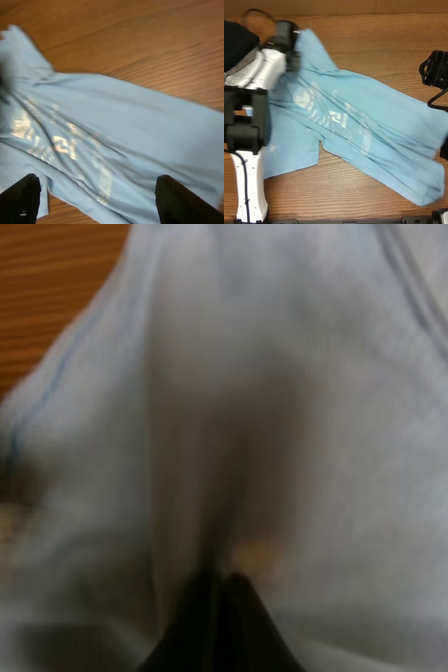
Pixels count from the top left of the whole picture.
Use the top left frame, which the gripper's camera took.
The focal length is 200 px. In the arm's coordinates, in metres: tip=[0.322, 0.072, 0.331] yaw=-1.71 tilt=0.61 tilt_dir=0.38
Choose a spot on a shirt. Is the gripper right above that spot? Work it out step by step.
Shirt: pixel (118, 124)
Going straight down, the gripper lands at: (151, 142)
Gap right in the picture: about -0.073 m
Gap up in the picture: about 0.038 m
Picture right, in the arm's axes = (cos(yaw), sin(yaw)) = (cos(-1.71), sin(-1.71)) = (-0.139, -0.990)
Picture up, in the arm's axes = (-sin(yaw), cos(yaw)) = (0.990, -0.139)
Move = gap right * picture right + gap up * picture up = -0.073 * (-0.139, -0.990) + 0.038 * (0.990, -0.139) = (0.048, 0.067) m
Goal = tip + move = (0.322, 0.072) + (0.048, 0.067) = (0.370, 0.139) m
Length of the move = sqrt(0.048^2 + 0.067^2) = 0.082 m
Lined up (within 0.02 m)? 0.082 >= 0.02, so no
